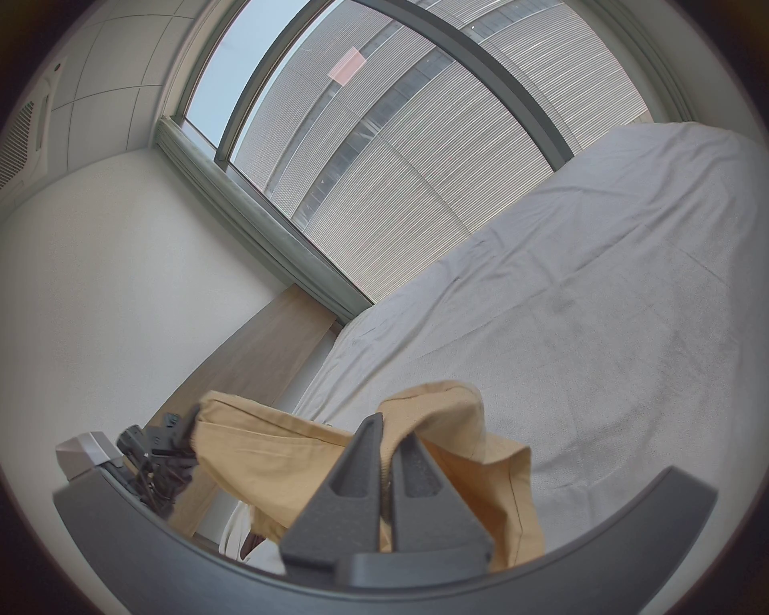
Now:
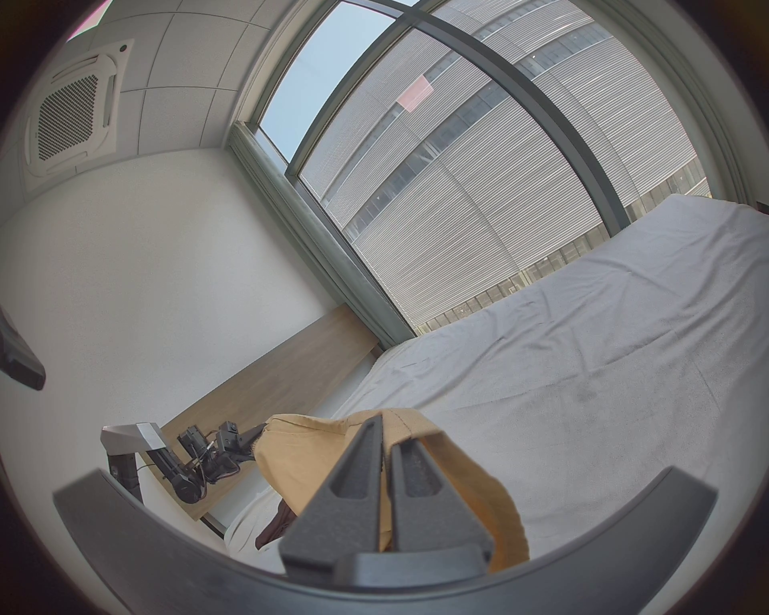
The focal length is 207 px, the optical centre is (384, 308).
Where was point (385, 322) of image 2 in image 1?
[340, 296]
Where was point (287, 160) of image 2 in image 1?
[215, 146]
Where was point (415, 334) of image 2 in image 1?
[373, 304]
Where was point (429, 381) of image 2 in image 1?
[388, 340]
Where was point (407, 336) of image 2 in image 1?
[365, 307]
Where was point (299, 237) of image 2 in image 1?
[236, 222]
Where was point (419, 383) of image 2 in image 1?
[379, 345]
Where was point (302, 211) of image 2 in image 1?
[235, 194]
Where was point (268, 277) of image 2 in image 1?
[208, 270]
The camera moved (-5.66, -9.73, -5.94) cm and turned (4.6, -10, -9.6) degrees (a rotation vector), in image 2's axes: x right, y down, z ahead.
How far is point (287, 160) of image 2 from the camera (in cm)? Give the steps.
Same point in image 1: (215, 146)
Lens distortion: too large to triangulate
Depth ≈ 149.4 cm
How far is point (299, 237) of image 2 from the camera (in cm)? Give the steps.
Same point in image 1: (236, 222)
Lens distortion: too large to triangulate
Depth ≈ 143.7 cm
